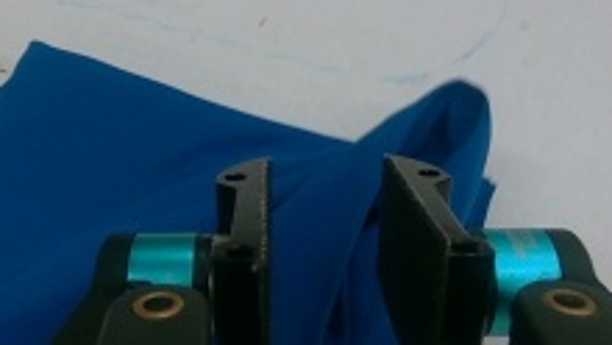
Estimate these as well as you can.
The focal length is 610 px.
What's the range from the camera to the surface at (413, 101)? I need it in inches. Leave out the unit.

7.2

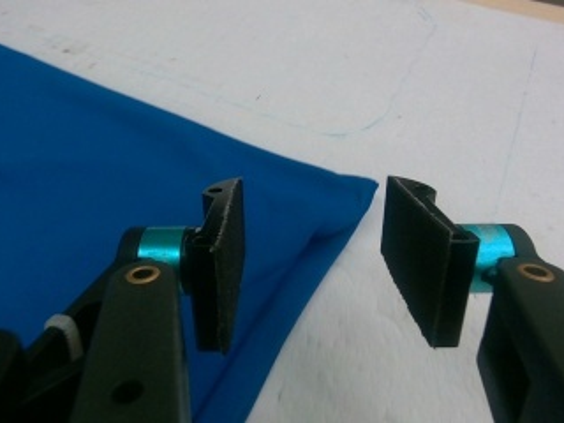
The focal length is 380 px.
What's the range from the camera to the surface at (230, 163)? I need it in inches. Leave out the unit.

7.7

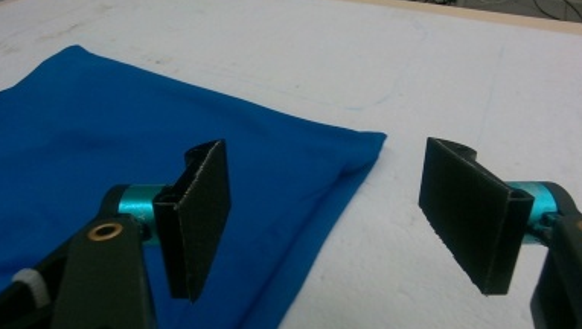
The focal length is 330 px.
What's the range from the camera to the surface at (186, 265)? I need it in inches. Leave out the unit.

3.0

